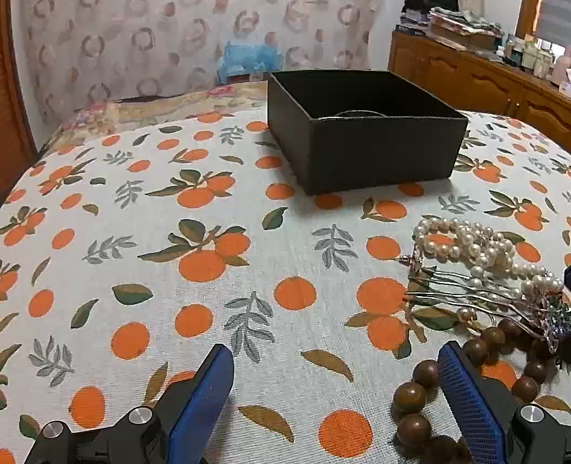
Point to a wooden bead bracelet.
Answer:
[409, 397]

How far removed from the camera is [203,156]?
0.912 ft

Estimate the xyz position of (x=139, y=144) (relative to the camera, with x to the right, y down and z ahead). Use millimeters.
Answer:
(-147, -88, 303)

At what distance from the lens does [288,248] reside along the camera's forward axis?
0.191 meters

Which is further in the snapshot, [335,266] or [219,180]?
[219,180]

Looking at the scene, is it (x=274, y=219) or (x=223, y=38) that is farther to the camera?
(x=223, y=38)

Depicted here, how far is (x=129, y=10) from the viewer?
1478mm

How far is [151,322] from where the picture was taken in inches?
6.07

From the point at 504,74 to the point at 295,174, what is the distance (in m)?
1.564

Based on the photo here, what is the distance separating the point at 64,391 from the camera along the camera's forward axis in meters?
0.122

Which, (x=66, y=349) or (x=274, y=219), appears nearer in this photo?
(x=66, y=349)

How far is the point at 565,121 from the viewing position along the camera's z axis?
93.8cm

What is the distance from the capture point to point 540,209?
0.749 ft

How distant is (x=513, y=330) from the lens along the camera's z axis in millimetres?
133

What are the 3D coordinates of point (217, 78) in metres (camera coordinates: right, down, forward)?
(-0.453, -0.967, 1.929)

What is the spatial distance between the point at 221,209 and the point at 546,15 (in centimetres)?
218.4

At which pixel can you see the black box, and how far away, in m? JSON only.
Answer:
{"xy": [365, 146], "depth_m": 0.212}

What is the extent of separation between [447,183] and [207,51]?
199.5cm

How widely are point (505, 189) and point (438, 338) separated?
184mm
